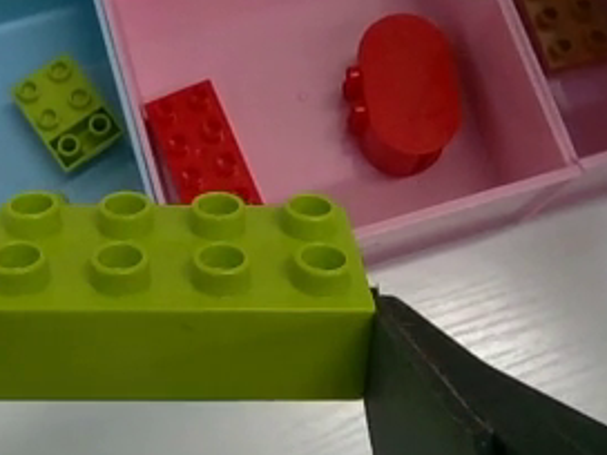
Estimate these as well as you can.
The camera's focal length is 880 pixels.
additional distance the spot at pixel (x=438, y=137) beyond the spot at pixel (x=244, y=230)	0.212 metres
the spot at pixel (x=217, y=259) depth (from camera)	0.144 metres
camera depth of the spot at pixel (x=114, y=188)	0.382 metres
